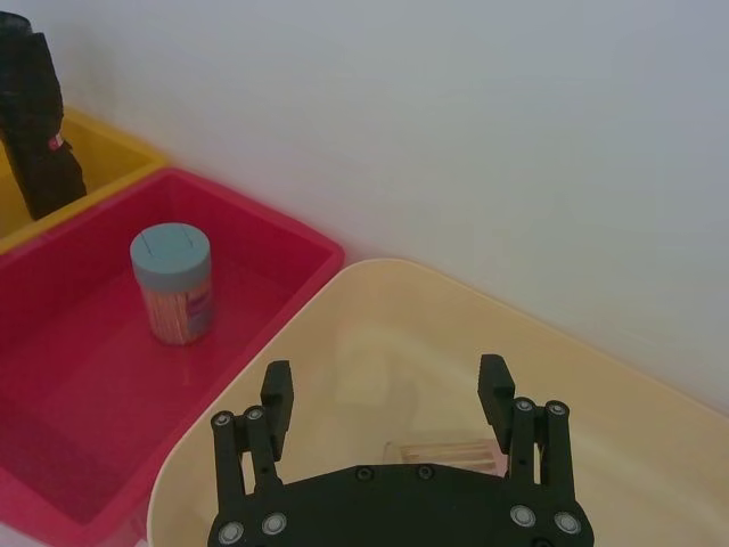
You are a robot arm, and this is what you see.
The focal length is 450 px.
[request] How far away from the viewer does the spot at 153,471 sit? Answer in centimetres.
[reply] 21 centimetres or so.
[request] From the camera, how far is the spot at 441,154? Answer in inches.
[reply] The spot at 441,154 sits about 11 inches away.
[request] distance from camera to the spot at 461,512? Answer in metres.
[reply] Depth: 0.10 metres.
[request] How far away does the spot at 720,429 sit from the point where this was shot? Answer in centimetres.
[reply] 28 centimetres.
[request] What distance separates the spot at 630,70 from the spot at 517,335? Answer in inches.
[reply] That's roughly 7 inches.
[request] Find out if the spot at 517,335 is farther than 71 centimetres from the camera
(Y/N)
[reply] N.
